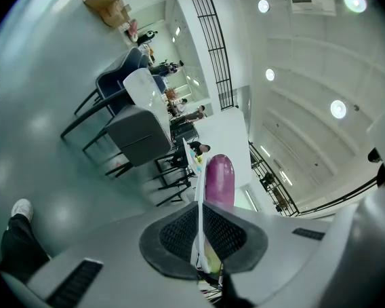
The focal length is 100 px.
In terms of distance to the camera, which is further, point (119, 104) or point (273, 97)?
point (273, 97)

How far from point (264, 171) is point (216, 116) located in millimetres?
3691

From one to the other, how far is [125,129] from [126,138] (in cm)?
6.8

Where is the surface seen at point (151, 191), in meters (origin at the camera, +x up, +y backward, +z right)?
(-0.632, -1.616, -0.690)

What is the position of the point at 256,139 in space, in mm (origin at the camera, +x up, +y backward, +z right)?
(1161, -7285, 5174)

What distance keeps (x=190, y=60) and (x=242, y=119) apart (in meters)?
4.058

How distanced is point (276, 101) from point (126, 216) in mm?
7459

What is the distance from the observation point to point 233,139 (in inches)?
152.54

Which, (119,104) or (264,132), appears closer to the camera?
(119,104)

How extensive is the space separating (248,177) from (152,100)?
3293 millimetres

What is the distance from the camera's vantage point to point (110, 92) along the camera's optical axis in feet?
2.716

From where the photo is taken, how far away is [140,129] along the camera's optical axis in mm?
601

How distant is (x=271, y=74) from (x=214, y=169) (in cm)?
553.2

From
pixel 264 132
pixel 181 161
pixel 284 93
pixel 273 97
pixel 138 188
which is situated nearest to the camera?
pixel 138 188

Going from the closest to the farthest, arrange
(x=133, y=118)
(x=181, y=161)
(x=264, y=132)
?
(x=133, y=118)
(x=181, y=161)
(x=264, y=132)

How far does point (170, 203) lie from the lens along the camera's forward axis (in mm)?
2016

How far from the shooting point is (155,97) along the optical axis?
1.061 metres

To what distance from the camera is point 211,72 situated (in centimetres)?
386.6

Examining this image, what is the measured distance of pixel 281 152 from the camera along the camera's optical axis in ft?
17.680

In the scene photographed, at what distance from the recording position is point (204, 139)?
13.925 feet

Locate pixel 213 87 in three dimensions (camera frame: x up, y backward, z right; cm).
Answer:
(323.6, -440.7, 101.5)

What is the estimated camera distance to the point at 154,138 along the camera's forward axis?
0.636m

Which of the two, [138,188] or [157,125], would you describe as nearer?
[157,125]
